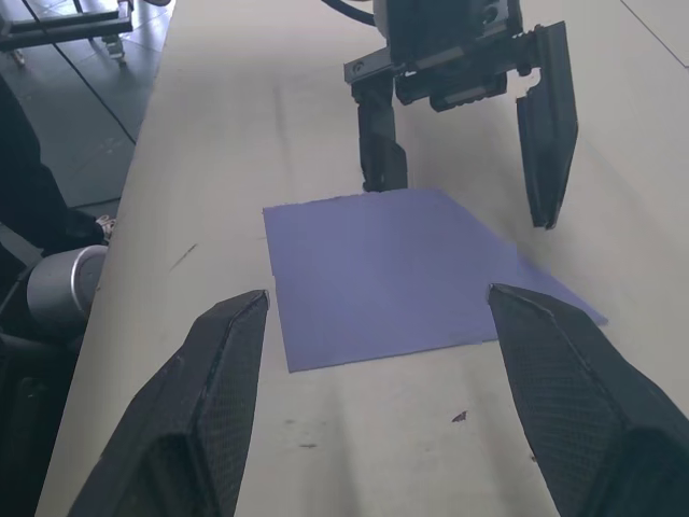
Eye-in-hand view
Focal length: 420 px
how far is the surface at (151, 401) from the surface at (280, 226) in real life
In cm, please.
approx 15.6 centimeters
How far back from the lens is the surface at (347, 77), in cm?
It's 21.4 centimeters away.
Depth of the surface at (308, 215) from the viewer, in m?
Somewhere near 0.217 meters.
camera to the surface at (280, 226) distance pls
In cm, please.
About 21.5 centimeters from the camera.
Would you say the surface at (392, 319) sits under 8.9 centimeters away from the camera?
No
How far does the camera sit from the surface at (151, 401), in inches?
The depth is 2.5 inches.
